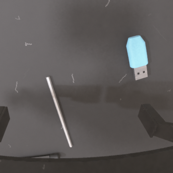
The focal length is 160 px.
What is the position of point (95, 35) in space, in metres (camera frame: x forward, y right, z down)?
(0.122, 0.008, -0.040)

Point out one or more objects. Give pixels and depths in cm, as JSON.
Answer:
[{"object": "plug", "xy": [137, 56], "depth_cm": 12.4}]

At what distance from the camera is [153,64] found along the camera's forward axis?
137 mm

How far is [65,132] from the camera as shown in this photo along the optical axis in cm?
15.6

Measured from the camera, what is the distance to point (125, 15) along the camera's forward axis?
0.117 meters

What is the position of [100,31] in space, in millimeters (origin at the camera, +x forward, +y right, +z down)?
(121, 12, -43)

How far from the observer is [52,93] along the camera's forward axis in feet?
0.447

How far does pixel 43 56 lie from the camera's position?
125 millimetres

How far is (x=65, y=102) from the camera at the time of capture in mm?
145

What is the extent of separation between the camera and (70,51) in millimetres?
125

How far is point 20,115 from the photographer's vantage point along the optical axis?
0.147 meters

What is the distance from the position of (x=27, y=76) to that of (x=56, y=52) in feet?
0.108
